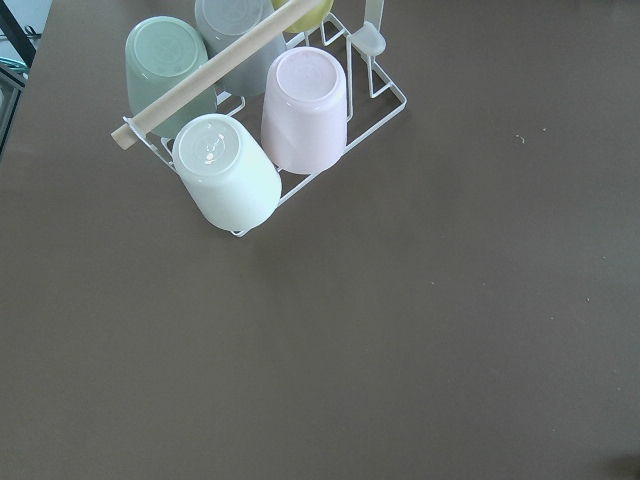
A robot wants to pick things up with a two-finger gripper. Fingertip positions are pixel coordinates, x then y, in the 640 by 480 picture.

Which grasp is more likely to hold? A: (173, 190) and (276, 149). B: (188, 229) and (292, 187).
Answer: A

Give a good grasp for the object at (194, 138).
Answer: [[184, 208], [271, 141]]

